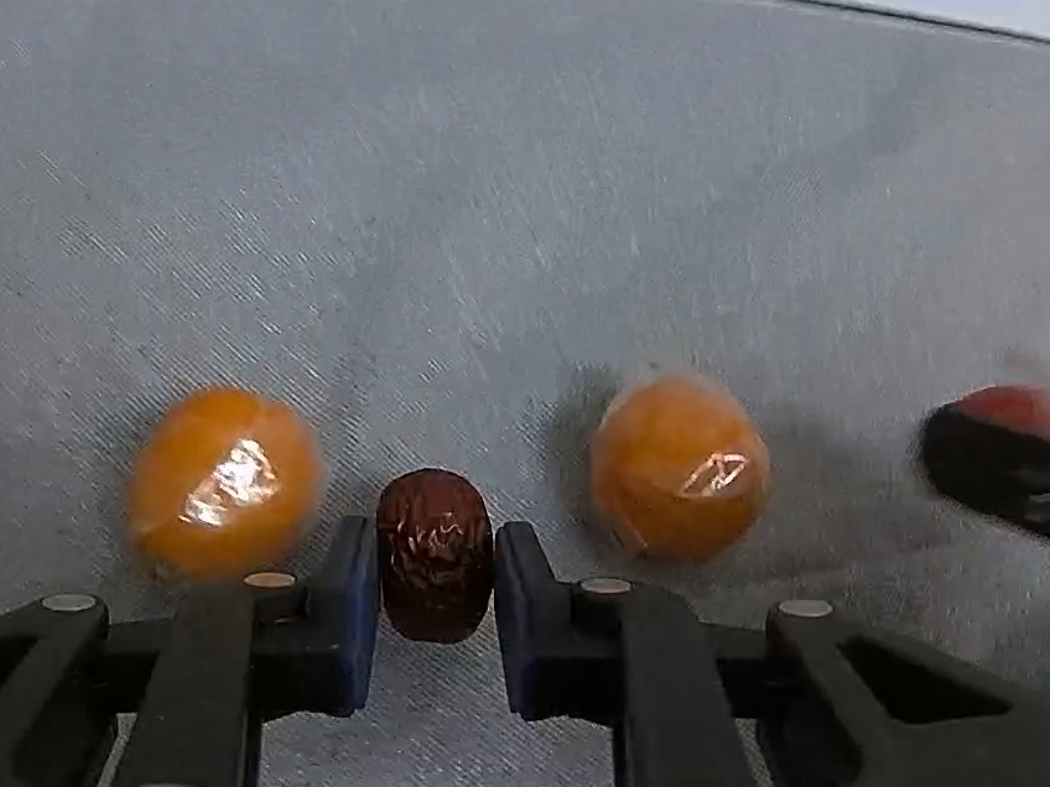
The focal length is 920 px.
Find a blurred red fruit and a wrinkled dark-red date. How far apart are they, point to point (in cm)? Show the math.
Blurred red fruit: pixel (1017, 405), depth ≈ 16.9 cm
Wrinkled dark-red date: pixel (432, 553), depth ≈ 14.1 cm
Offset in the image plane ≈ 12.6 cm
Depth offset = 16.9 - 14.1 = 2.8 cm
Distance = sqrt(offset in the image plane^2 + depth offset^2) = sqrt(12.6^2 + 2.8^2) = 12.9 cm
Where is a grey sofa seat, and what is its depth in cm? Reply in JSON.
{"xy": [469, 234], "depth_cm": 23.7}
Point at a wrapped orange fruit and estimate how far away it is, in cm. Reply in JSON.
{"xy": [224, 485], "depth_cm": 16.7}
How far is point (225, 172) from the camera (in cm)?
23.5
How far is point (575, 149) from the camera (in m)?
0.258
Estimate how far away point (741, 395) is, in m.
0.225
